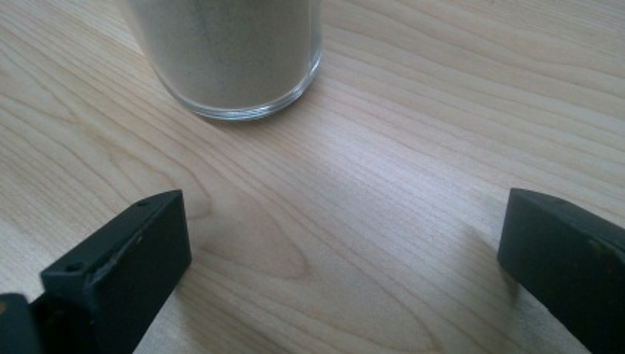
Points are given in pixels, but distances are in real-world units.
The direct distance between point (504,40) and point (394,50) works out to 0.059 meters.
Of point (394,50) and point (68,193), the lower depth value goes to point (68,193).
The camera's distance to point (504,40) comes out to 0.165 meters.
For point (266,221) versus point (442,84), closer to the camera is point (266,221).
